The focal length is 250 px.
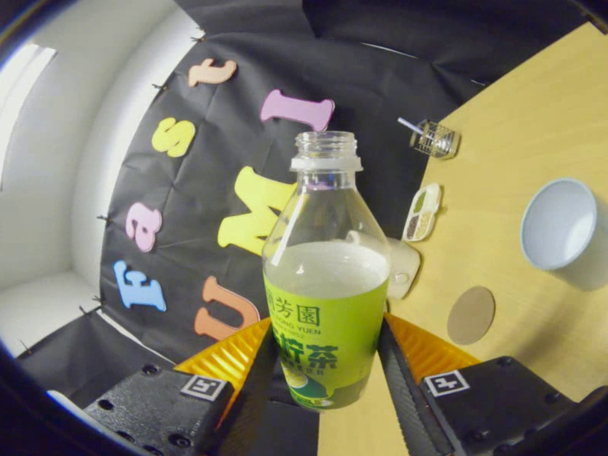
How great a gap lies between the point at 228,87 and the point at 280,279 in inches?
42.75

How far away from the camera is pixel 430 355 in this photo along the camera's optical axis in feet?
0.27

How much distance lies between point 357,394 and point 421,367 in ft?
0.26

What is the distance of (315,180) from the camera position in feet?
0.33

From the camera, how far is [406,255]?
48.5 centimetres

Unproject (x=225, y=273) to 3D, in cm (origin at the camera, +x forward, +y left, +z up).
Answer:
(92.7, 31.3, -20.5)

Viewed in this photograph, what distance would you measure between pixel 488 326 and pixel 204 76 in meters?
1.36

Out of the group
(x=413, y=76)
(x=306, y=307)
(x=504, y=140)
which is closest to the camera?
(x=306, y=307)

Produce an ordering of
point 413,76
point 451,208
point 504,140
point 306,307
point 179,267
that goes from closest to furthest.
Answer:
point 306,307
point 504,140
point 451,208
point 413,76
point 179,267

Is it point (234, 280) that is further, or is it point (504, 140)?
point (234, 280)

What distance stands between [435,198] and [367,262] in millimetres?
515

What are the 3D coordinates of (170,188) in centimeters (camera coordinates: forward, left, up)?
(94.1, 58.0, 18.3)

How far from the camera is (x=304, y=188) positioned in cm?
10.3

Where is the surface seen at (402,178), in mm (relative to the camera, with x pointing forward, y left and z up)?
(763, -325, 187)

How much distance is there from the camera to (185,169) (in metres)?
0.92

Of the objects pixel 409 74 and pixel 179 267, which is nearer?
pixel 409 74

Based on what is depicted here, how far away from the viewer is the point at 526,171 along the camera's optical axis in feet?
0.80

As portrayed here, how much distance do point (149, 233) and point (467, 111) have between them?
130.1cm

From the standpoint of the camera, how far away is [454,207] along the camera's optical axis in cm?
46.8

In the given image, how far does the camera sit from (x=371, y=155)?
77.9cm

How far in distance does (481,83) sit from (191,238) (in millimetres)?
1431

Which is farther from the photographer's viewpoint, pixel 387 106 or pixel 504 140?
pixel 387 106

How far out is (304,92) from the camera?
2.633 feet
